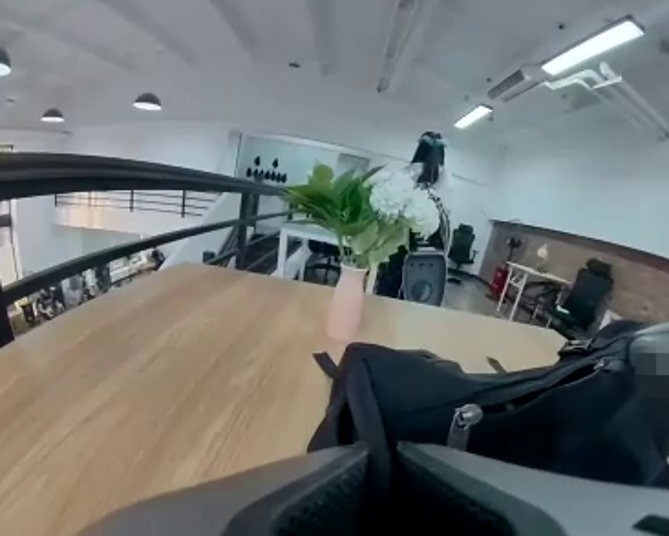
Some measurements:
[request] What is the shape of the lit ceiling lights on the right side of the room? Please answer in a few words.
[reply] Long and rectangular
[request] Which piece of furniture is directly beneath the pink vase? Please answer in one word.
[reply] Table
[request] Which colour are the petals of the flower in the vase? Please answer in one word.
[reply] White
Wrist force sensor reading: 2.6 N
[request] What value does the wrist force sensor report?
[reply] The wrist force sensor reports 2.6 N.
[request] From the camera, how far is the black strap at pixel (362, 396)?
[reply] 0.11 metres
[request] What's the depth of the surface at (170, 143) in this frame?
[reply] 5.14 metres
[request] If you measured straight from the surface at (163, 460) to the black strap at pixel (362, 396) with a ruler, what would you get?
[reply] 0.21 metres
